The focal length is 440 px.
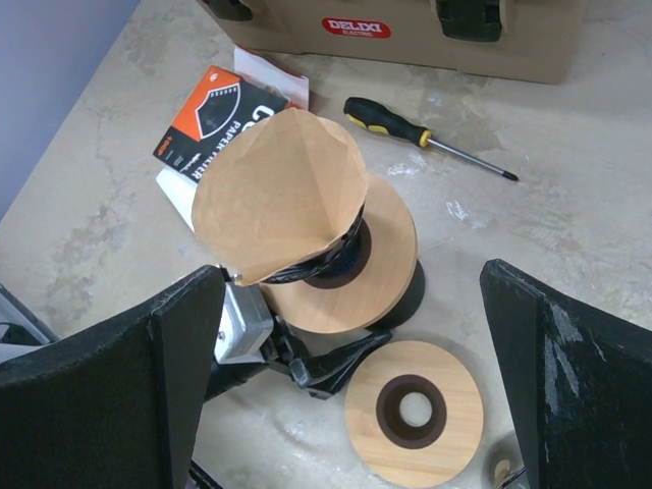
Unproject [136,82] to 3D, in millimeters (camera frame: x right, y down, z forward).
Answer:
(-279, -239, 666)

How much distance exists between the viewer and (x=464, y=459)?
34.6 cm

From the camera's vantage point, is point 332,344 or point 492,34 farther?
point 332,344

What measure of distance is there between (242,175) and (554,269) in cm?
28.8

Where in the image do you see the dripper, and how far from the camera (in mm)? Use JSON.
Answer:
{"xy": [378, 254], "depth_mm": 297}

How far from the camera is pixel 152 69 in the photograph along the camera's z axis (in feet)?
2.167

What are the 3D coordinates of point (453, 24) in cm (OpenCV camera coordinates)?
(10.5, -17.9, 35.6)

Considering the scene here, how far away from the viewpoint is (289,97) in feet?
1.626

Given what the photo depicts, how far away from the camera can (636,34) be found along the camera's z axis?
0.414 m

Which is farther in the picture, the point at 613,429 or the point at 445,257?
the point at 445,257

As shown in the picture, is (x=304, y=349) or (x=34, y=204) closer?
(x=304, y=349)

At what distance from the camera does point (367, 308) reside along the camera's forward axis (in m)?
0.288

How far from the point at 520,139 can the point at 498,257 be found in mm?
123

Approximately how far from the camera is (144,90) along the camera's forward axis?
25.75 inches

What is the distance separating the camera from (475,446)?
0.346m

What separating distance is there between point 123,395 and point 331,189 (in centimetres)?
16.8

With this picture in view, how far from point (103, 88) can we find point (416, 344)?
24.06 inches

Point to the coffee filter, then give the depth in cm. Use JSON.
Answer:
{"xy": [276, 194], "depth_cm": 24.8}

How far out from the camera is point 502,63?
16.64 inches
